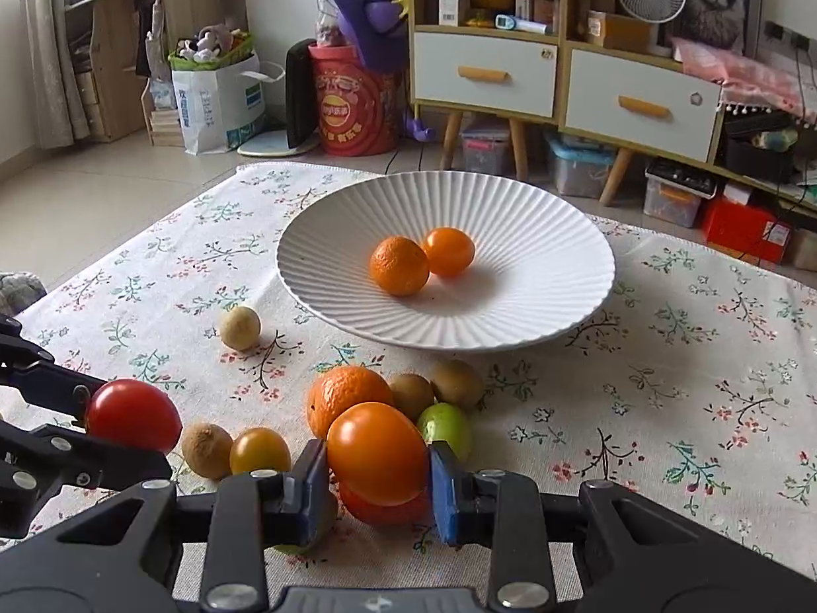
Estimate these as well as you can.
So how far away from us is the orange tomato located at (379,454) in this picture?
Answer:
135 mm
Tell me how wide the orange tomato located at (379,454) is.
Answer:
27 mm
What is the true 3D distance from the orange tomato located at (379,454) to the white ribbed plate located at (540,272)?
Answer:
209 mm
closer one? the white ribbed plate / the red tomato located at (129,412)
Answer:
The red tomato
